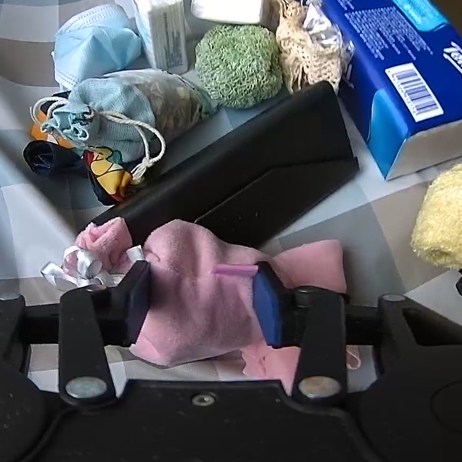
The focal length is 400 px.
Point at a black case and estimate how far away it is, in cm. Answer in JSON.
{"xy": [244, 172], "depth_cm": 20.7}
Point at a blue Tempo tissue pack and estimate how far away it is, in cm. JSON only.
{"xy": [409, 66], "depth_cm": 20.5}
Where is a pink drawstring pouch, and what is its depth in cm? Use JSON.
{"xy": [196, 294], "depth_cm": 14.4}
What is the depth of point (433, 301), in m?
0.195
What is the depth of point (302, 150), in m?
0.216
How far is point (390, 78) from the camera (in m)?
0.203
